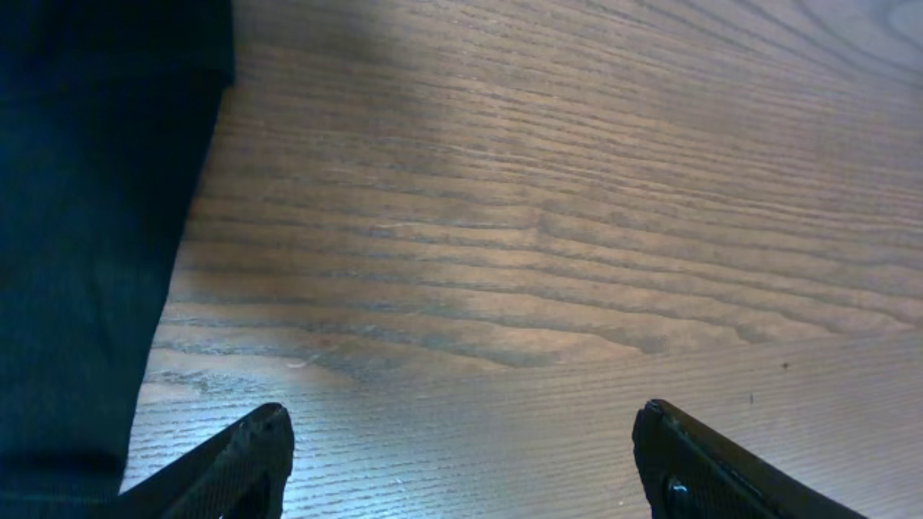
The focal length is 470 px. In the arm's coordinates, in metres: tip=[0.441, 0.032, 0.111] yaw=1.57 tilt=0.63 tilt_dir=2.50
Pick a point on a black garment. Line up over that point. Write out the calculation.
Black garment: pixel (117, 65)
Spot straight below the gripper: (353, 344)
Error right in the picture ~ -0.088 m
Error up in the picture ~ 0.106 m
Picture right, in the arm's axes = (cos(yaw), sin(yaw)) = (cos(1.57), sin(1.57)) = (0.001, 1.000)
Picture up, in the arm's axes = (-sin(yaw), cos(yaw)) = (-1.000, 0.001)
Move = error right * picture right + error up * picture up = -0.088 * (0.001, 1.000) + 0.106 * (-1.000, 0.001) = (-0.106, -0.088) m
Target = tip + move = (0.441, 0.032) + (-0.106, -0.088) = (0.335, -0.056) m
Distance to move = sqrt((-0.106)**2 + (-0.088)**2) = 0.138 m
Already lined up (within 0.02 m)? 0.138 >= 0.02, so no
